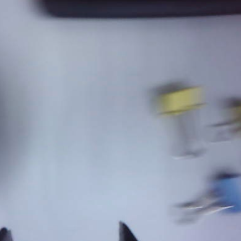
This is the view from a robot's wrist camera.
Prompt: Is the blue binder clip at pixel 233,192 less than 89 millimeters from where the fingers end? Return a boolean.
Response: False

